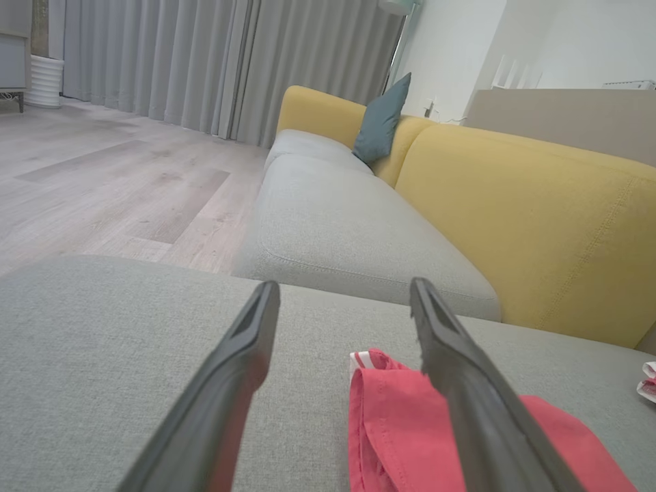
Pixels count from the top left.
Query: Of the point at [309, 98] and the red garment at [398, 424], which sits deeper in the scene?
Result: The point at [309, 98]
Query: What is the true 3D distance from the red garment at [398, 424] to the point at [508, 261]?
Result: 67.1 cm
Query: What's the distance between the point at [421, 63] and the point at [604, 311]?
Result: 253.1 cm
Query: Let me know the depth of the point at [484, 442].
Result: 5.7 cm
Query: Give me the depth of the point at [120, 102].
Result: 330.8 cm
